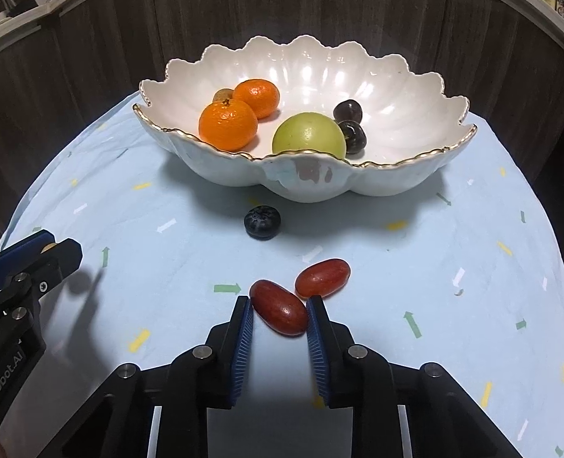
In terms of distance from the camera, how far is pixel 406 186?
0.435 feet

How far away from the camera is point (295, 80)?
278 millimetres

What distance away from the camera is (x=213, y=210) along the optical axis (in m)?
0.168

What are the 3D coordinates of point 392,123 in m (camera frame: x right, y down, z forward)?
(0.115, -0.110, 0.233)

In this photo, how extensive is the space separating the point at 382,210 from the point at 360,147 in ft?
0.184

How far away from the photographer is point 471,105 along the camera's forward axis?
1.334 ft

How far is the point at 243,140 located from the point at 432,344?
0.188 m

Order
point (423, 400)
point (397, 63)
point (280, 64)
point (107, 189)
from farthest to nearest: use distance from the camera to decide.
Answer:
point (280, 64), point (397, 63), point (107, 189), point (423, 400)

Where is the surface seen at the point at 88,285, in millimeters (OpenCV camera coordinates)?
(-124, 35, 128)

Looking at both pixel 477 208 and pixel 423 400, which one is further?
pixel 477 208

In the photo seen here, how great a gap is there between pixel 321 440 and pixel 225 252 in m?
0.114

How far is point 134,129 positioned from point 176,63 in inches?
3.47

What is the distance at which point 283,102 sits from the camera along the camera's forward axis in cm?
26.3

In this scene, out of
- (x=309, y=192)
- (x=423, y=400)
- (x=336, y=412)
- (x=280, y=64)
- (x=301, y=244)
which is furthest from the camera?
(x=280, y=64)

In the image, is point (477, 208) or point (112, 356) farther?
point (477, 208)

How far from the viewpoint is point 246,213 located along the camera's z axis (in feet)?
0.546

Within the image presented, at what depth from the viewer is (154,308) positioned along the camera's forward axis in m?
0.123

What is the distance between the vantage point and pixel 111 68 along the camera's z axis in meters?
0.465

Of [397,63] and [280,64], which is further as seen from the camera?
[280,64]

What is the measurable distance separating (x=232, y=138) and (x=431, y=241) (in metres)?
0.161

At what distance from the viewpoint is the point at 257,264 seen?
14.3 cm

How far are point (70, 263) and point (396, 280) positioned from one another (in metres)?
0.184

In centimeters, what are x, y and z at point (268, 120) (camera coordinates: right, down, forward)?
(-1.2, -10.5, 23.3)
